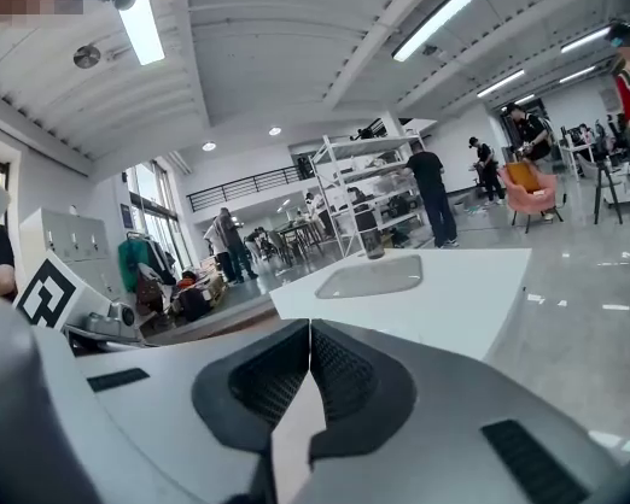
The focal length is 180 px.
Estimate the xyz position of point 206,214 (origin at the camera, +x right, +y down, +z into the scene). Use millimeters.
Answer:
(-2861, -959, 4310)

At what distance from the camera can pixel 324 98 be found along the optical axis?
2.37 metres

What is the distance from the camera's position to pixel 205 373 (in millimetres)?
58

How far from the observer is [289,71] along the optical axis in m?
1.63

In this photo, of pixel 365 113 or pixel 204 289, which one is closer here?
pixel 204 289

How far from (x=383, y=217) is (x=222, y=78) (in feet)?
8.99

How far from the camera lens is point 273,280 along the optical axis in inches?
122.37

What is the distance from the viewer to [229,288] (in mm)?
3324

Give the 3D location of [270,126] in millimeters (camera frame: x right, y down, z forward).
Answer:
(-652, -1844, 2257)

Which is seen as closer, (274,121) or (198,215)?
(274,121)

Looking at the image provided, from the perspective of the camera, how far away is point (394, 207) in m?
2.62

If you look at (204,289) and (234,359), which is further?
(204,289)

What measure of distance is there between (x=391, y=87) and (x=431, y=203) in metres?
2.34

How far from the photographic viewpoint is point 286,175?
4480mm

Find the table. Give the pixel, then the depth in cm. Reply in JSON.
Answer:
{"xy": [459, 285], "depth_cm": 37.4}

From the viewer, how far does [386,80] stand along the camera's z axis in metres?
2.14

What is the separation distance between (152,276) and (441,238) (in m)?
4.11

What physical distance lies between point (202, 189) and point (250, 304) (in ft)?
11.95
